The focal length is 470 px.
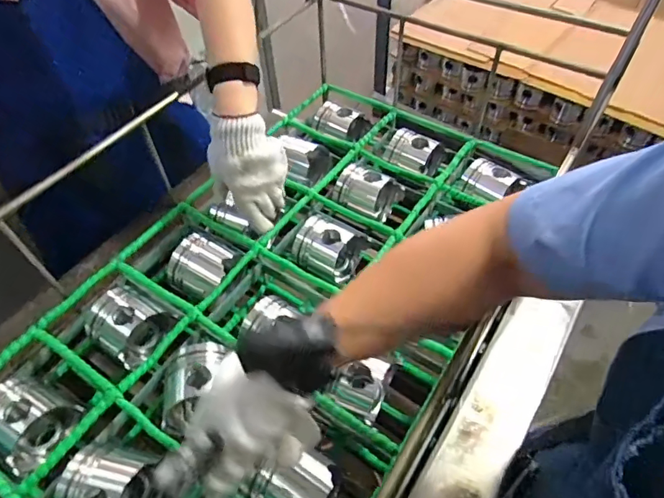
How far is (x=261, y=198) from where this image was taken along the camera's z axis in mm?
660

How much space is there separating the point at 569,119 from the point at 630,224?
1.32 m

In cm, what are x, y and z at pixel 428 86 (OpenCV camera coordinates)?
(34.9, -58.8, 167.6)

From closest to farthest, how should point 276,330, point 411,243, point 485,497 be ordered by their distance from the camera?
point 276,330 < point 411,243 < point 485,497

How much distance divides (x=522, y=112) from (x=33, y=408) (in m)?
1.46

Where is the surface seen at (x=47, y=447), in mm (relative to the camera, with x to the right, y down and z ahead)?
(-350, 244, 572)

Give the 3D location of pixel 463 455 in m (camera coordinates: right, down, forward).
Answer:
(0.154, 0.241, 0.544)

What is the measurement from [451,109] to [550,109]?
0.38 metres

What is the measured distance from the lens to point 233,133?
0.59 m

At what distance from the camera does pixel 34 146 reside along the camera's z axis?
65.5cm

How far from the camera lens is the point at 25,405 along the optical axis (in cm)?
55.5

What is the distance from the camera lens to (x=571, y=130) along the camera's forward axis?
1.41 meters

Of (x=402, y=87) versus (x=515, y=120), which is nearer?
(x=515, y=120)

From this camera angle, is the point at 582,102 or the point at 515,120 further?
the point at 515,120

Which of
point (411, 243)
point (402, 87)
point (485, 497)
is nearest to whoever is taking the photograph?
point (411, 243)

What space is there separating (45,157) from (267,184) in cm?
32.3

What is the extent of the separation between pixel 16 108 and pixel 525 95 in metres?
1.33

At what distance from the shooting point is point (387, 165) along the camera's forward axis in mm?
787

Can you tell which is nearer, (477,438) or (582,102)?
(477,438)

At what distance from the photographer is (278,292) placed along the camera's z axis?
0.73 m

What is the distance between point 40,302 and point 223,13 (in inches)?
20.00

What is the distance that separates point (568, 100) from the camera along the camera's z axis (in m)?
1.39

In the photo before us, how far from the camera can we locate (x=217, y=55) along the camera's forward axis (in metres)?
0.69
